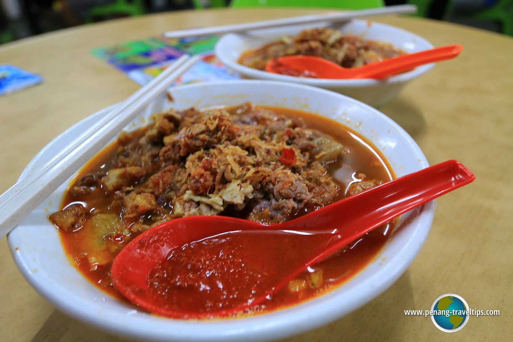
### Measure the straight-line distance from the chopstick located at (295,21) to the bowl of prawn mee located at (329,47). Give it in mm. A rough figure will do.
Looks like 55 millimeters.

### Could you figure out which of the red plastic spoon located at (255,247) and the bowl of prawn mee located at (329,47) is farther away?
The bowl of prawn mee lies farther out.

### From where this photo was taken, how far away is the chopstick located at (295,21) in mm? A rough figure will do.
The chopstick located at (295,21) sits about 338 millimeters away.

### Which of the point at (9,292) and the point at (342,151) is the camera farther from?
The point at (342,151), by depth.

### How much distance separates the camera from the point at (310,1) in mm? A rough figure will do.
The point at (310,1) sits about 471 millimeters away.

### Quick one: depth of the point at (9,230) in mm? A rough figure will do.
Maybe 142 millimeters.

